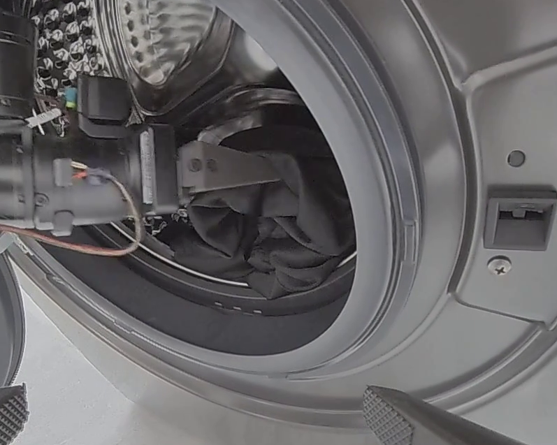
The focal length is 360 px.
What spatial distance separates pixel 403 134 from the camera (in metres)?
0.109

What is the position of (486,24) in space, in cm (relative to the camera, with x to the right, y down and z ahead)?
(5.4, -4.7, 8.0)

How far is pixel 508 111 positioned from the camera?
0.306 ft

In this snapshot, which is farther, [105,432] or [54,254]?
[105,432]

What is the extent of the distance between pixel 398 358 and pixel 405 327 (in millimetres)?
31

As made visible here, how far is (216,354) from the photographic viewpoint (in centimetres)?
28.7

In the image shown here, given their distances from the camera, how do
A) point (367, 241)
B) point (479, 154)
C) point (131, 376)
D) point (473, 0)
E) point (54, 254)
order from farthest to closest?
point (131, 376), point (54, 254), point (367, 241), point (479, 154), point (473, 0)

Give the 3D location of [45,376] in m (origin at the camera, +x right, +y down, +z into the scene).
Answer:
(-0.524, 0.372, 0.694)

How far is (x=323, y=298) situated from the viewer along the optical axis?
10.59 inches

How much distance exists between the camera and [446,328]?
0.160 metres

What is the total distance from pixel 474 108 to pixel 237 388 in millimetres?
289

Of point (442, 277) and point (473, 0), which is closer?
point (473, 0)

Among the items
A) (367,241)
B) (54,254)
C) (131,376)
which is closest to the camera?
(367,241)

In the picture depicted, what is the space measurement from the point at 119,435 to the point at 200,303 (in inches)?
17.06

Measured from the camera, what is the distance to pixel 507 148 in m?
0.101

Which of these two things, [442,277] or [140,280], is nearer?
[442,277]

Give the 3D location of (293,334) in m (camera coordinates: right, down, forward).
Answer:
(0.012, 0.079, 0.254)

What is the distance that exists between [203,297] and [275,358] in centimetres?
11.5

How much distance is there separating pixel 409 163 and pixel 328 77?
0.037 meters

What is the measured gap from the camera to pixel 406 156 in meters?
0.113

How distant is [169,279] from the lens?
1.135 feet

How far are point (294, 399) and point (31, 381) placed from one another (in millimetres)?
753

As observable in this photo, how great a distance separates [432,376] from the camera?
0.615ft
